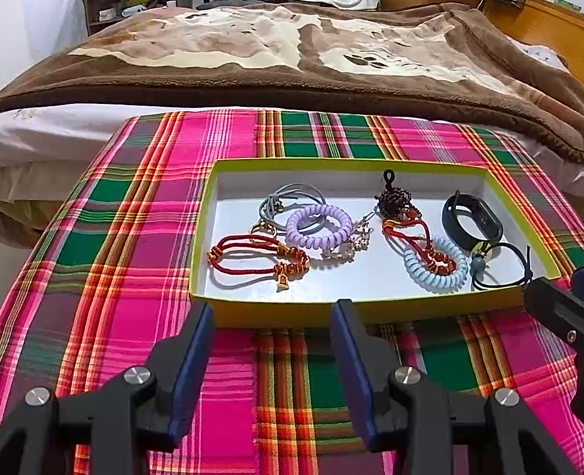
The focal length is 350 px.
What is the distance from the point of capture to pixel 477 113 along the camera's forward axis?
550 mm

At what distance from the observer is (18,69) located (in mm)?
1173

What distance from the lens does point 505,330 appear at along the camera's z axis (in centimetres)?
21.6

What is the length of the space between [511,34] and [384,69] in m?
1.24

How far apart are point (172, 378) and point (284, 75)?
22.27 inches

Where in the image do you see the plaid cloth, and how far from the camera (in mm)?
[141,283], 229 mm

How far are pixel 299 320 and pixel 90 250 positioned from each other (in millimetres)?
175

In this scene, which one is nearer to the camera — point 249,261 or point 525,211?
point 249,261

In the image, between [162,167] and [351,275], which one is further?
[162,167]

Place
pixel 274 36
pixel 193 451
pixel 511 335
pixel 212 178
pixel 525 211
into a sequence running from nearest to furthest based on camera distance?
pixel 193 451, pixel 511 335, pixel 212 178, pixel 525 211, pixel 274 36

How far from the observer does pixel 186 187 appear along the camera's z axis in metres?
0.31

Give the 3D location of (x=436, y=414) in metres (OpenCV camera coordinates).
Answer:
(0.032, 0.039, 0.065)

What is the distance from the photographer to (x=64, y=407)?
0.06 m

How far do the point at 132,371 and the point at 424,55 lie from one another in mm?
1265

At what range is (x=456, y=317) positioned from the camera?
226 millimetres

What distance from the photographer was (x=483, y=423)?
0.215 ft

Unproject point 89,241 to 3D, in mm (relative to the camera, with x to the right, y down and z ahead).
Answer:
(-168, 5, 252)

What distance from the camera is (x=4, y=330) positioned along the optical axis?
179mm
